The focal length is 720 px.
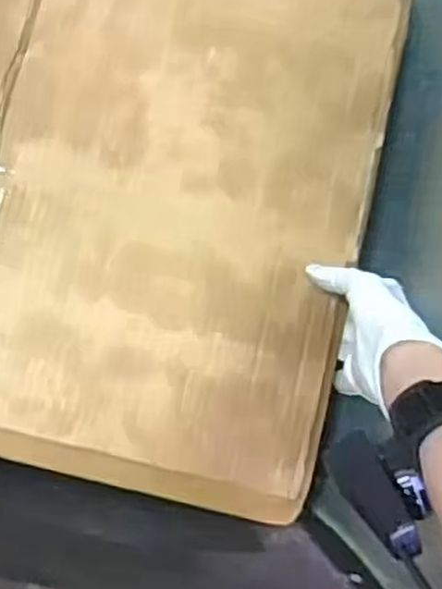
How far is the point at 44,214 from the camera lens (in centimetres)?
56.5

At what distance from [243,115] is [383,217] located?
166mm

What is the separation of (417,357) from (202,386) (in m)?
0.180

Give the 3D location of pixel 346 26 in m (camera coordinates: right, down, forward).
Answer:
(0.111, -0.237, 0.636)

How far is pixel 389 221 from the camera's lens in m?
0.662

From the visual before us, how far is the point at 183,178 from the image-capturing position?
1.942 feet

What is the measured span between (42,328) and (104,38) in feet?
0.812

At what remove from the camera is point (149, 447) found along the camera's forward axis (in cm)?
56.4

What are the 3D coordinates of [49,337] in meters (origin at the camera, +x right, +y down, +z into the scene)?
(-0.134, 0.034, 0.558)

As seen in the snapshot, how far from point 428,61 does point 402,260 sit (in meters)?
0.210

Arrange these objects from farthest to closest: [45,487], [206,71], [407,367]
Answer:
[206,71] > [45,487] > [407,367]

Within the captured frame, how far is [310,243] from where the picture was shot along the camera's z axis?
0.603 m

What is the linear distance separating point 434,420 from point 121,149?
0.322 metres

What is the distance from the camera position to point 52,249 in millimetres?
565

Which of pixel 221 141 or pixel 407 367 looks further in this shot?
pixel 221 141

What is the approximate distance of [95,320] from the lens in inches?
22.32

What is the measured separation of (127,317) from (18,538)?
182mm

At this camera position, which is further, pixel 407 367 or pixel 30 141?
pixel 30 141

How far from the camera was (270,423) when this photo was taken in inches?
23.12

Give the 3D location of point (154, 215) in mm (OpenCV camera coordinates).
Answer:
(-54, -65, 586)

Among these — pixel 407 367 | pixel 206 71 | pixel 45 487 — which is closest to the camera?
pixel 407 367

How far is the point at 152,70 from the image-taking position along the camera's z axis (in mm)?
594

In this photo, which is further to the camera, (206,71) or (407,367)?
(206,71)
